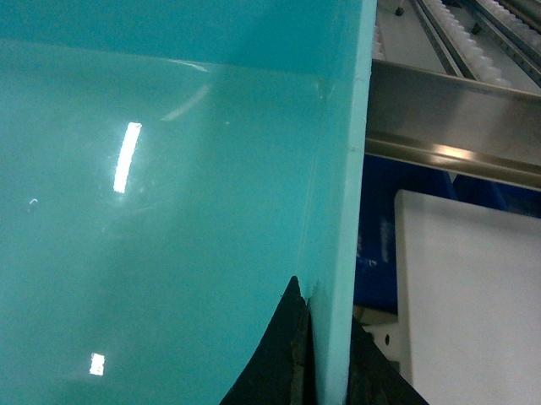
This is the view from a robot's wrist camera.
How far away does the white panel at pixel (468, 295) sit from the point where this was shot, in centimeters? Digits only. 36.4
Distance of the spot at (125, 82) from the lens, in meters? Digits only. 0.198
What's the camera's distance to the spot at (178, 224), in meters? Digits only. 0.177
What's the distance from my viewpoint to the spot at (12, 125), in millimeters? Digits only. 193
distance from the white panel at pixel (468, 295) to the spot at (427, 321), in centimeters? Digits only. 6.2
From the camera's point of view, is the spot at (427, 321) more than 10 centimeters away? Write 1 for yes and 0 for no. 1
